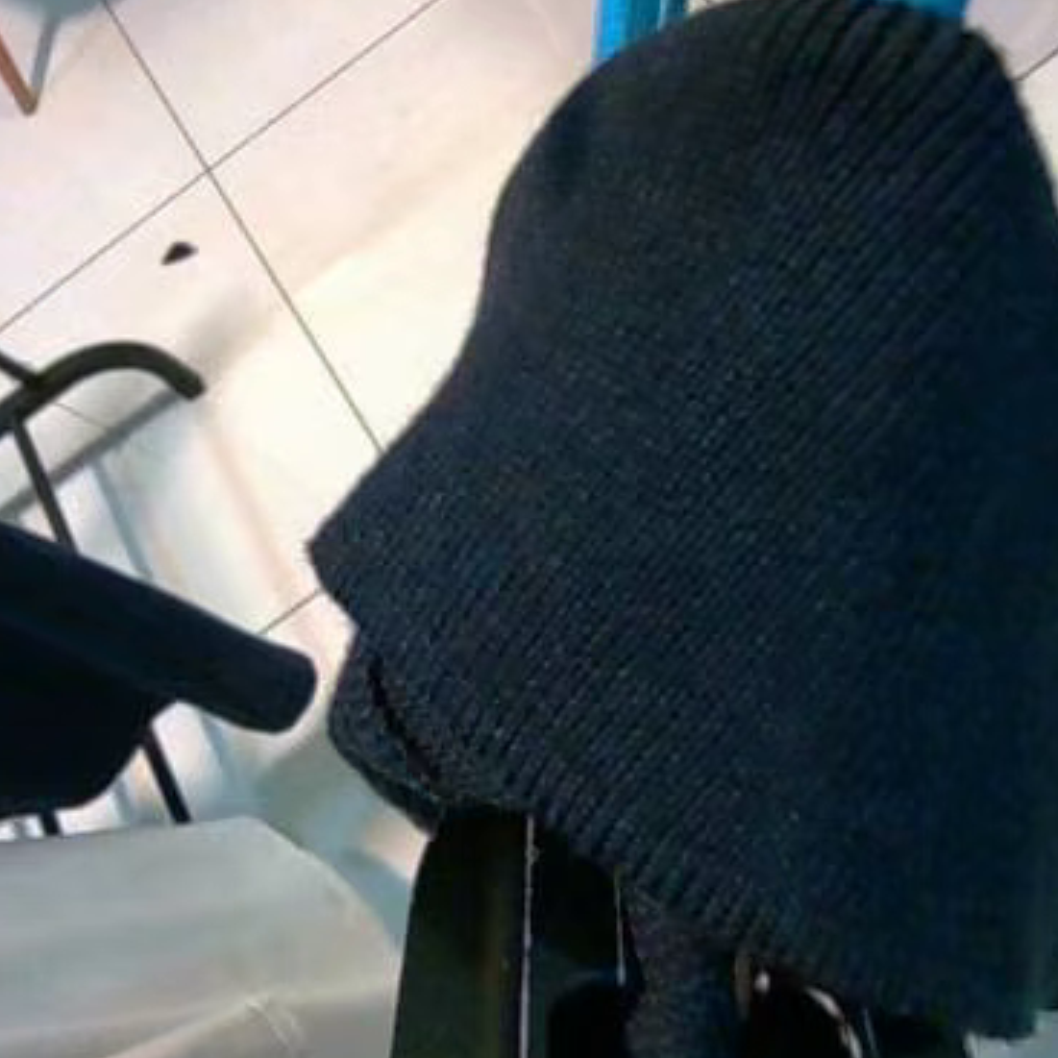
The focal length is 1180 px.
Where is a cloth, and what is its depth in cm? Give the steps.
Position in the image: (776, 505)
Endpoints: (618, 56), (796, 975)
Apparent size = √((796 - 618)² + (975 - 56)²) = 936 px
Real size ≈ 5.9 cm
Depth = focal length · real size / apparent size = 1180 · 5.9 / 936 = 7.4 cm
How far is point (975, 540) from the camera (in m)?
0.073
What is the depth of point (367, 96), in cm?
131.2
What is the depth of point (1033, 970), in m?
0.076
